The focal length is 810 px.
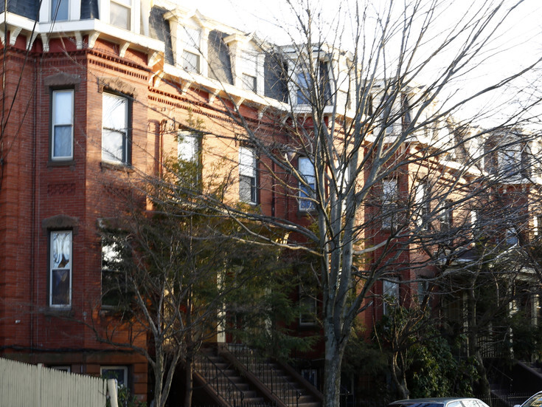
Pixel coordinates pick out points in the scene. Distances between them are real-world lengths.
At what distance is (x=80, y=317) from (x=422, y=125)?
8.89 meters

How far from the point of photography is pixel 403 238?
14.7 meters

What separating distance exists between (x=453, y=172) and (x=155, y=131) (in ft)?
25.9

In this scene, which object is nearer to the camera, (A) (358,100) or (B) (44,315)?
(A) (358,100)

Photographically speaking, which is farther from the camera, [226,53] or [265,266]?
[226,53]

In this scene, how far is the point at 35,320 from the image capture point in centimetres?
1803

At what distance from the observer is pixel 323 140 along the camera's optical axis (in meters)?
14.5

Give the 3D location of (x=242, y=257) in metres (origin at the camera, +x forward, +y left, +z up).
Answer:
(16.61, 0.59, -1.10)

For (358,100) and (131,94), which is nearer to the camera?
(358,100)

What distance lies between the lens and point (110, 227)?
54.3ft

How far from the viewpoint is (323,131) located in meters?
14.6

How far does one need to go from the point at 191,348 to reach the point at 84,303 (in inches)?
122

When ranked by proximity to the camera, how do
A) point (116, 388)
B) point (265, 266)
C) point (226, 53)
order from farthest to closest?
point (226, 53), point (265, 266), point (116, 388)

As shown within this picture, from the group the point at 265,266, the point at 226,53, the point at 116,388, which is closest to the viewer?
the point at 116,388

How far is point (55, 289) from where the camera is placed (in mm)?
18318

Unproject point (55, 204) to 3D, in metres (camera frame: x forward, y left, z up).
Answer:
(18.55, 5.00, -0.03)

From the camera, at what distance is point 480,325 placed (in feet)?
83.1

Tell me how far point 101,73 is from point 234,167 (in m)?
4.41

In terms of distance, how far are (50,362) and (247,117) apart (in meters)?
9.30

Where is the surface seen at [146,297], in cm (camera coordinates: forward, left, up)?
(1614, 251, -188)

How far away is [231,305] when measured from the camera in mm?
16262

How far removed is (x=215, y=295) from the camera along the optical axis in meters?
15.9

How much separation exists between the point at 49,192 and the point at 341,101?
30.2 ft
